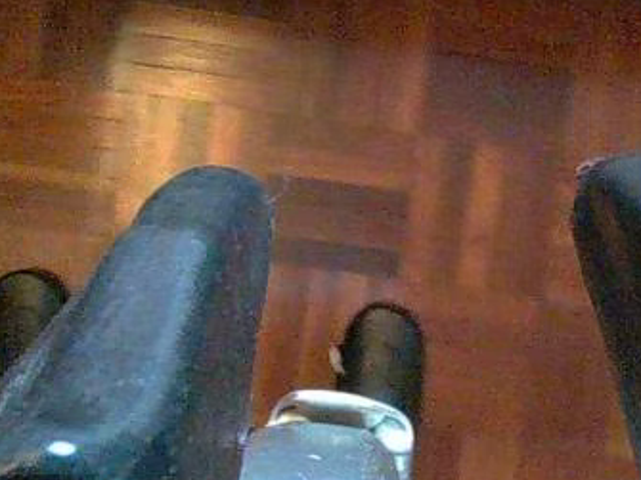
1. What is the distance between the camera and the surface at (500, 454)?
66.4 cm
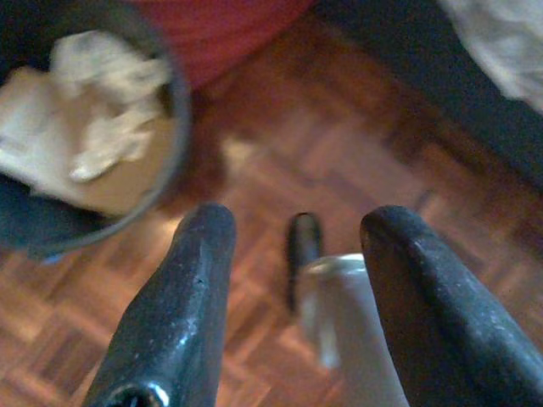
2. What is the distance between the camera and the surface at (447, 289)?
6.2 cm
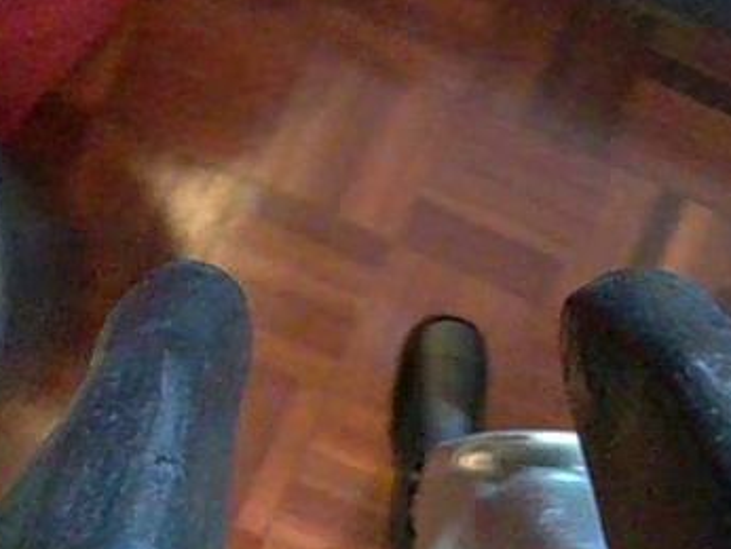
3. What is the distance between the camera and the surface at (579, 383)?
10.2 cm
